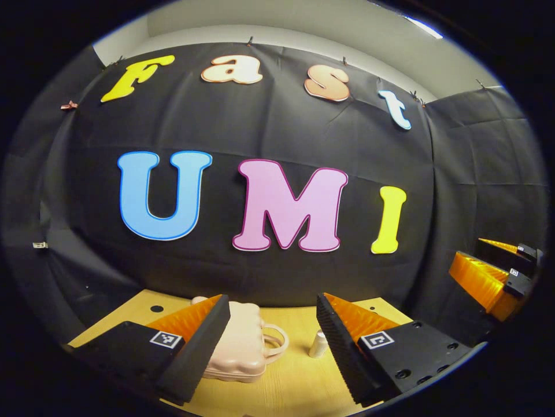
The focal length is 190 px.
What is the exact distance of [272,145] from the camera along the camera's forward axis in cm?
55.9

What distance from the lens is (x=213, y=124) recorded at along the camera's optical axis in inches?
20.30

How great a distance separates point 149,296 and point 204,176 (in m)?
0.626

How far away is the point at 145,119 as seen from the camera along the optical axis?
45.3 centimetres

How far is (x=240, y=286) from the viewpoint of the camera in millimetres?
614

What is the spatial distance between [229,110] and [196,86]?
0.669ft

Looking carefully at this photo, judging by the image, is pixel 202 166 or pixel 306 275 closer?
pixel 202 166

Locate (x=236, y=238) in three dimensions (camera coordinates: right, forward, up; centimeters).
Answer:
(-12.4, 55.5, -10.4)

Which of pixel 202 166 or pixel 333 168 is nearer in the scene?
pixel 202 166

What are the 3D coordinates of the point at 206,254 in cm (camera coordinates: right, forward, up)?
(-22.7, 55.5, -16.6)

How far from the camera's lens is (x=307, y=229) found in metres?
0.588

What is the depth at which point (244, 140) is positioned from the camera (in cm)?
53.9

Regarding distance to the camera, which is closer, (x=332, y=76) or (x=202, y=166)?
(x=202, y=166)

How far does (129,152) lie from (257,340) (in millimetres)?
717

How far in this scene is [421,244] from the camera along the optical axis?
0.724m

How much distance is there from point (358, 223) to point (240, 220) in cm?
40.7

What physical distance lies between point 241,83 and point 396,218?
2.828ft

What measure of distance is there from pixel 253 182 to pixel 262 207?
0.087m

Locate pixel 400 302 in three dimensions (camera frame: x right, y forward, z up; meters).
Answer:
(0.718, 0.781, -0.613)

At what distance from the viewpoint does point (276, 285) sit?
2.065 ft

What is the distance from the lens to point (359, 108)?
654 mm
